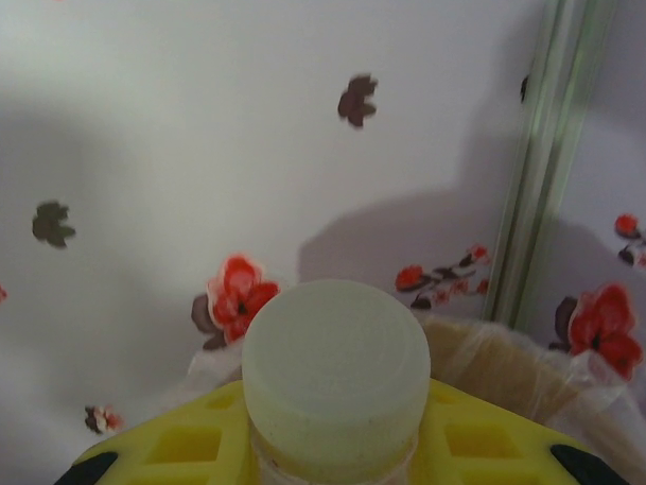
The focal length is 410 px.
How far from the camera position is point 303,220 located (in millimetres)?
377

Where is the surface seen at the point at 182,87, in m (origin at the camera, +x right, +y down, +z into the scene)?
(-0.105, -0.116, 0.307)

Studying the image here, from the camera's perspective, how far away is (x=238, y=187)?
13.84 inches

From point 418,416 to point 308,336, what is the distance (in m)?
0.023

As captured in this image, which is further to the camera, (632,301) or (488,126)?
(488,126)

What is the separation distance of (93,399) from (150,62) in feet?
1.116

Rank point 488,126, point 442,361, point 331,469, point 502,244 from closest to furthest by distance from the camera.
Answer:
point 331,469
point 442,361
point 488,126
point 502,244

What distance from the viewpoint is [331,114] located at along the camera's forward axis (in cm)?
33.7

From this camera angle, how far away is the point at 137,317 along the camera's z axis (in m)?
0.391

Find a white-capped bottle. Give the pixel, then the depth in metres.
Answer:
(335, 374), 0.067 metres

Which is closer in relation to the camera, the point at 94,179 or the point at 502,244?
the point at 94,179

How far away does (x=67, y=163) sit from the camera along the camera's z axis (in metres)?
0.317

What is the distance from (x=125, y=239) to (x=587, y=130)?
39.9cm

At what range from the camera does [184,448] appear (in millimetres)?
66

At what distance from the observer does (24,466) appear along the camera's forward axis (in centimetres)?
44.8

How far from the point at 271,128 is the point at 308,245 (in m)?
0.114

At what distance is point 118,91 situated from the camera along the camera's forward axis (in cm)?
30.1

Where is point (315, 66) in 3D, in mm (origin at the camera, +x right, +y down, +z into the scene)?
(-6, -136, 317)
